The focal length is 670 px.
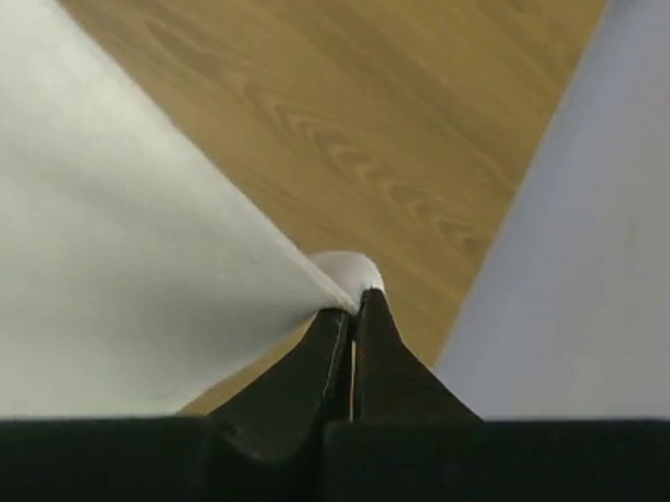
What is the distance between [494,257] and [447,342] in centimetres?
7.6

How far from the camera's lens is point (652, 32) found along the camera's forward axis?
0.518 m

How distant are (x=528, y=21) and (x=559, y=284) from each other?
0.637 feet

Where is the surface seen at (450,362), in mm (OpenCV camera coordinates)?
(87, 83, 498)

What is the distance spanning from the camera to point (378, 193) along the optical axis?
16.40 inches

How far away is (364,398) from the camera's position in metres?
0.087

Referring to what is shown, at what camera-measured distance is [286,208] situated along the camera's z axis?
382 millimetres

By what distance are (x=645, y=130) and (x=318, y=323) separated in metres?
0.445

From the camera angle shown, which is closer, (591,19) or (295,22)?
(295,22)

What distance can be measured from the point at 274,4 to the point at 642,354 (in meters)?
0.310

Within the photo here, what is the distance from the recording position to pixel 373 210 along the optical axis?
41.6cm

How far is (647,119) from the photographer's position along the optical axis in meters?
0.487

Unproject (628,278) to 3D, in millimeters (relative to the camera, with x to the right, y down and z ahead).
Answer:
(203, 19, 446)

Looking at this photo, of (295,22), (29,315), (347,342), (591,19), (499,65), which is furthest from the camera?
(591,19)

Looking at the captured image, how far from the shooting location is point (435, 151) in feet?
1.431

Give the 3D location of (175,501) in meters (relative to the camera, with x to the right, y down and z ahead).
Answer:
(-0.008, 0.013, 0.035)

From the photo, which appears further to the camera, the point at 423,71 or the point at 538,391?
the point at 538,391

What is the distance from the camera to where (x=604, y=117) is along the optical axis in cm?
51.5

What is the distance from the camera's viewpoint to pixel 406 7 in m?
0.400

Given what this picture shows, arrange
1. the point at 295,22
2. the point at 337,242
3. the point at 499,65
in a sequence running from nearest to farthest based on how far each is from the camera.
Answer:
the point at 295,22 < the point at 337,242 < the point at 499,65

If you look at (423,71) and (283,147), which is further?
(423,71)

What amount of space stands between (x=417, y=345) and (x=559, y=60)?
0.241m

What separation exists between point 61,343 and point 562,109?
0.455 m
